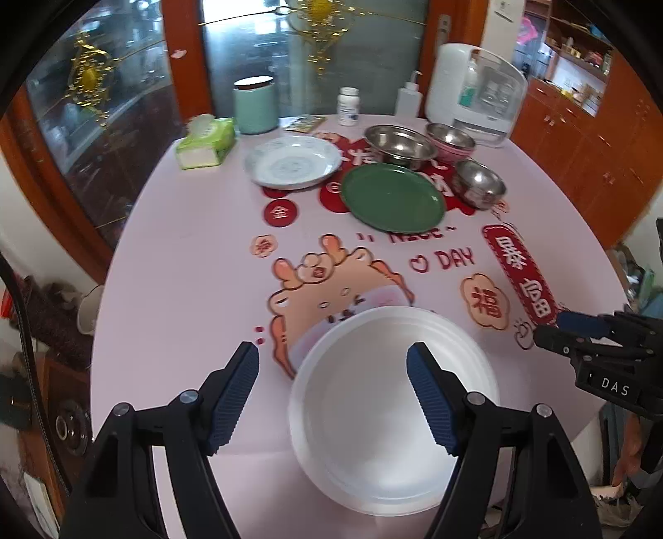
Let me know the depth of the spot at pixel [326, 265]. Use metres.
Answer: 0.329 metres
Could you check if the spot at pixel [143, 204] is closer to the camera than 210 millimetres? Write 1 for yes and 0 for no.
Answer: 0
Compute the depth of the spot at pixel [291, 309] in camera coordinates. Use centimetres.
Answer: 29.4 centimetres
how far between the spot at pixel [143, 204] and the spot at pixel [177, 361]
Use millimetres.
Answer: 352 millimetres
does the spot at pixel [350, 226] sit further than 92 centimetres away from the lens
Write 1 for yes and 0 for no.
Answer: 0
